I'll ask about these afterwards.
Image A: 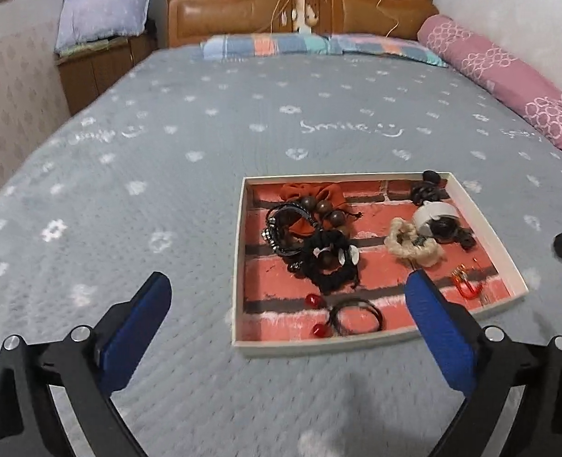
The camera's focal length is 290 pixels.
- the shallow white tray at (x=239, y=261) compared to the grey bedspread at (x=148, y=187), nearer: shallow white tray
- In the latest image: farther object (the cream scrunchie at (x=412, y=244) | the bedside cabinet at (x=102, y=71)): bedside cabinet
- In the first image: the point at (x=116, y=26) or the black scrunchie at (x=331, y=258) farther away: point at (x=116, y=26)
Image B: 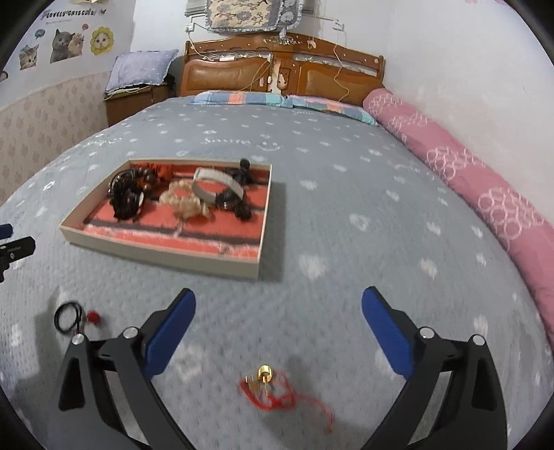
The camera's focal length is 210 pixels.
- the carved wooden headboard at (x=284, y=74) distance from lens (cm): 141.6
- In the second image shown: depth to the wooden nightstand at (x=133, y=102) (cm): 127.2
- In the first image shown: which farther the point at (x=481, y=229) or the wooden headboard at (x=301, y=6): wooden headboard at (x=301, y=6)
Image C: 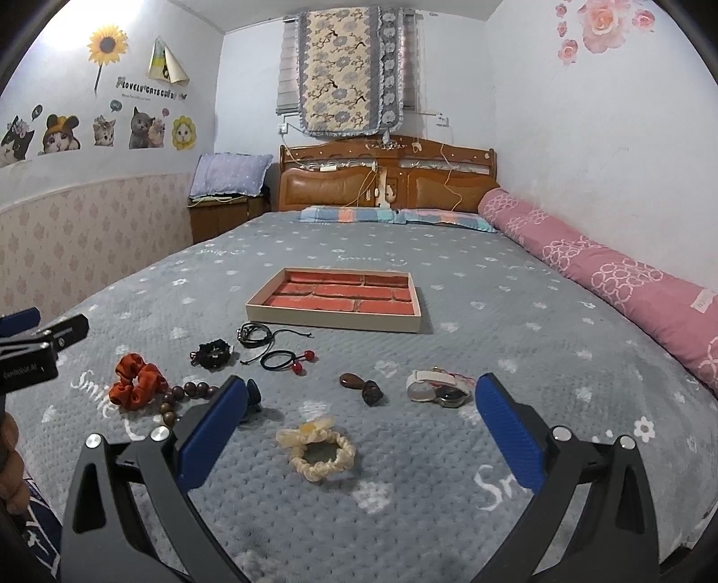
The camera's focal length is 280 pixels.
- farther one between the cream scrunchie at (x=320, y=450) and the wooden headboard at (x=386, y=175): wooden headboard
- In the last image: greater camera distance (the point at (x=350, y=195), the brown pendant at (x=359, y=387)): point at (x=350, y=195)
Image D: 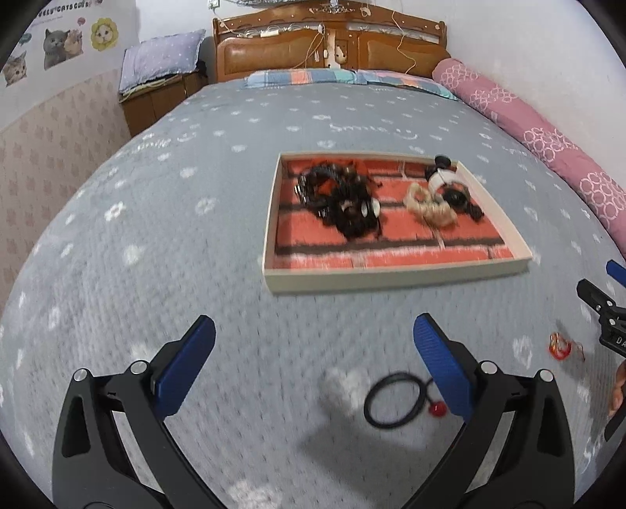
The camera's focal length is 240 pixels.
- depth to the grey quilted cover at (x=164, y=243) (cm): 27.6
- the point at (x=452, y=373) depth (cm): 6.8
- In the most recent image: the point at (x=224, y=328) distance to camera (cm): 20.3
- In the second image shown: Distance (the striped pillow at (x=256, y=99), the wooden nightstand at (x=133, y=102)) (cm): 110.9
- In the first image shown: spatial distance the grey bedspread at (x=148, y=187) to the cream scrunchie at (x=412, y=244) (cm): 40.1
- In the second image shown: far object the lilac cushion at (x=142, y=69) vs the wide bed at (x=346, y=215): lilac cushion
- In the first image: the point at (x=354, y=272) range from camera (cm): 30.2
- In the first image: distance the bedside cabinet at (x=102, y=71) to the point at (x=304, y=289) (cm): 173.0
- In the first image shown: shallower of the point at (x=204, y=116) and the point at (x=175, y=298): point at (x=175, y=298)
